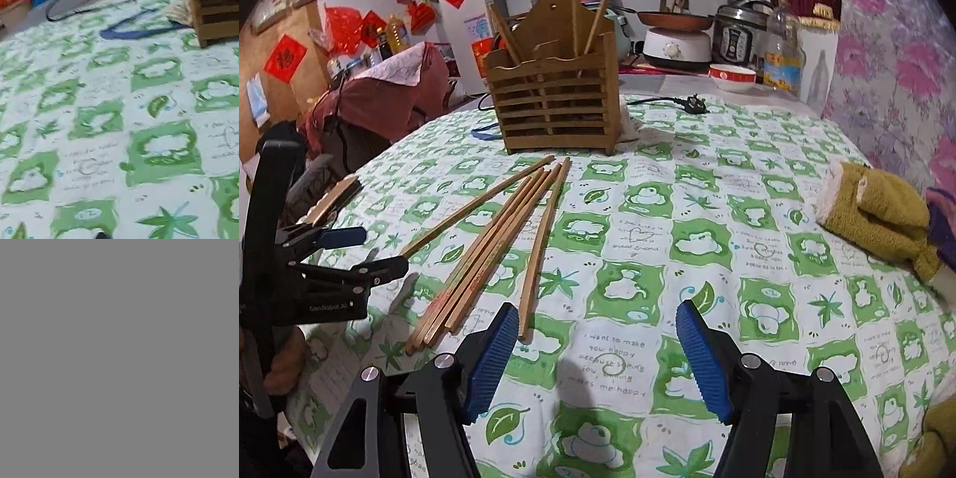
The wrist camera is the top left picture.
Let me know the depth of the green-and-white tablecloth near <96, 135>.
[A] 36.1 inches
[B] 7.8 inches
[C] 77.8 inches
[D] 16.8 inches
B
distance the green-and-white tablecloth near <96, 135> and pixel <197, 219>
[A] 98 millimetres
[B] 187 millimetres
A
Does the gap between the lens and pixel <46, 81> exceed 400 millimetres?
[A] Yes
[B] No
B
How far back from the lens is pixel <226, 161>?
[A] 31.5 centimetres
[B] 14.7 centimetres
B
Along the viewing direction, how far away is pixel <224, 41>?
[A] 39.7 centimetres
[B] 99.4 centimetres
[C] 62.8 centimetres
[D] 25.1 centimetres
D
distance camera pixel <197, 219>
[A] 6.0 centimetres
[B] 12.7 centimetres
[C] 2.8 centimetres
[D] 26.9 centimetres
B
